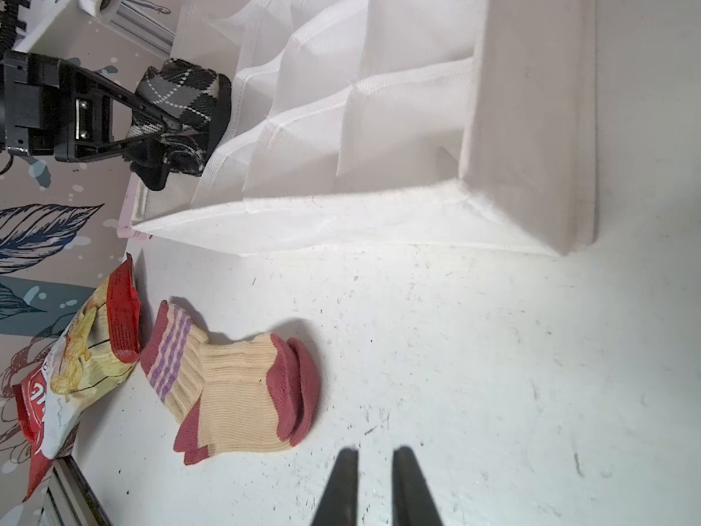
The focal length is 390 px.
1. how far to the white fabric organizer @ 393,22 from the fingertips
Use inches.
Close to 7.7 in.
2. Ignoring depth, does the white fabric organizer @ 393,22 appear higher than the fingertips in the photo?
Yes.
